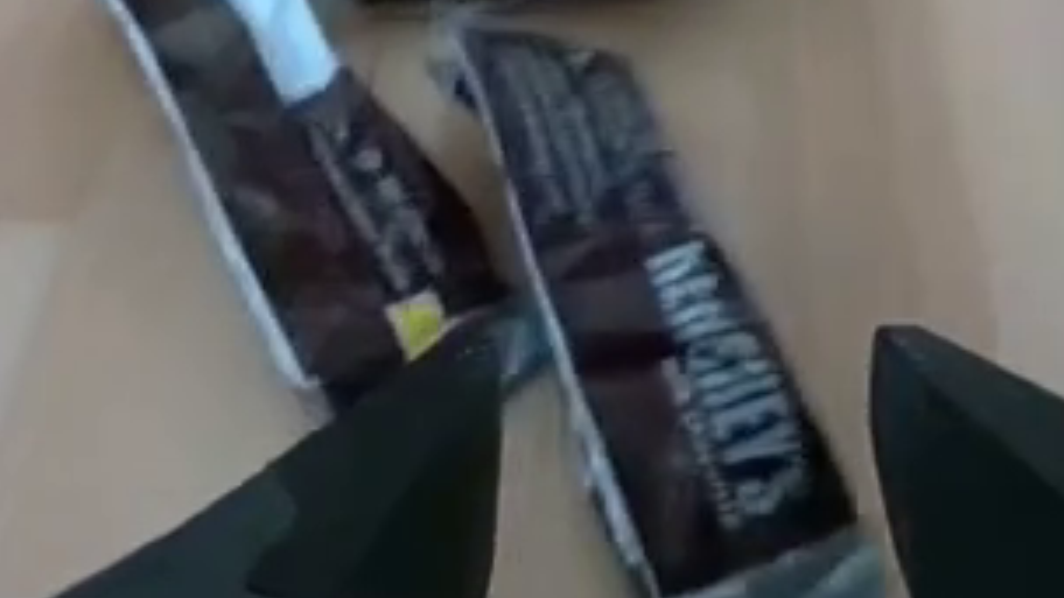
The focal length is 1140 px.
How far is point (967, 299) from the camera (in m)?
0.148
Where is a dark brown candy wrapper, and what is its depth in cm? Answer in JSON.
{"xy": [341, 218], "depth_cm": 13.7}
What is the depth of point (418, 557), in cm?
7.4
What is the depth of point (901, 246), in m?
0.152
